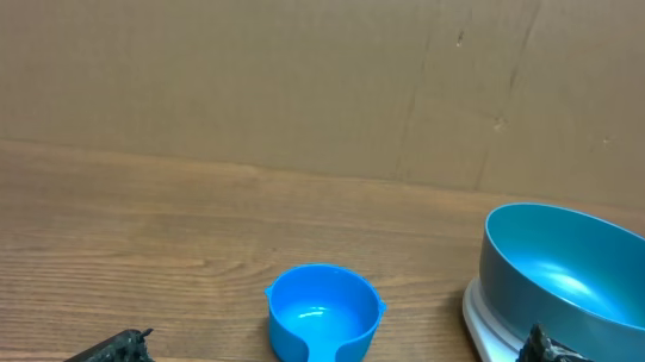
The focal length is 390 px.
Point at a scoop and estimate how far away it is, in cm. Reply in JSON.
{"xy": [320, 328], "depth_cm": 32.5}
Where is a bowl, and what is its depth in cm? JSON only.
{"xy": [596, 286], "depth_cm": 36.4}
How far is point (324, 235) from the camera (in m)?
0.462
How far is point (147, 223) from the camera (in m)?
0.428
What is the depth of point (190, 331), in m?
0.307
